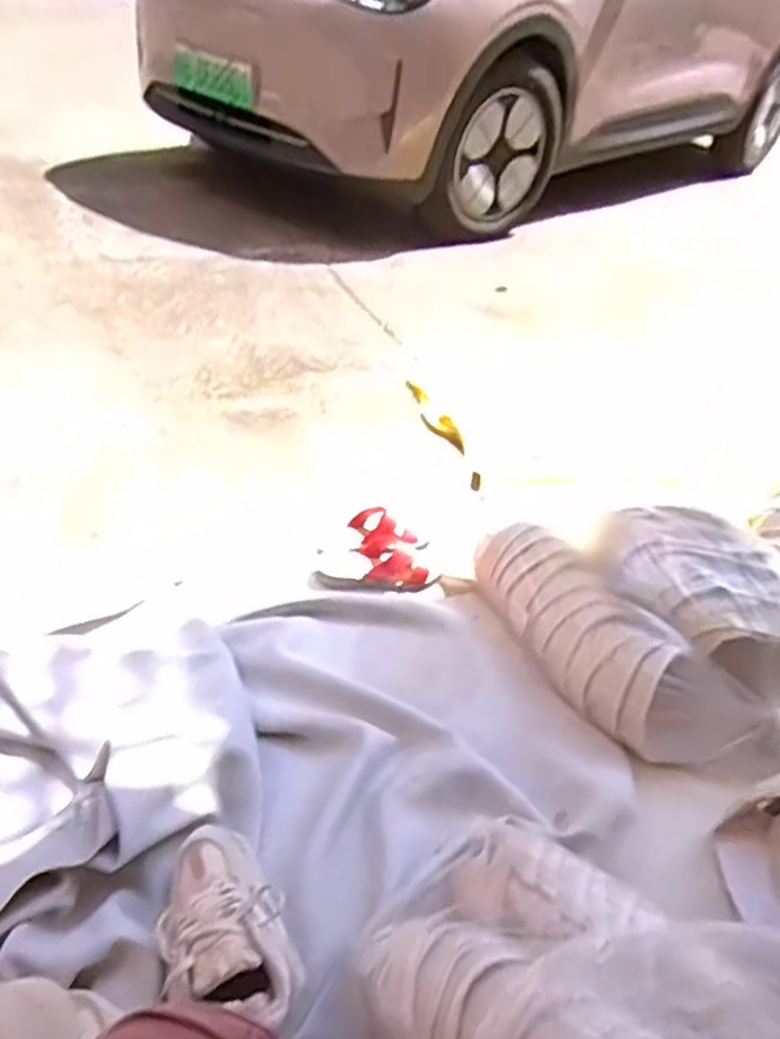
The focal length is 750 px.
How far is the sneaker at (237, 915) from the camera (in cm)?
79.8
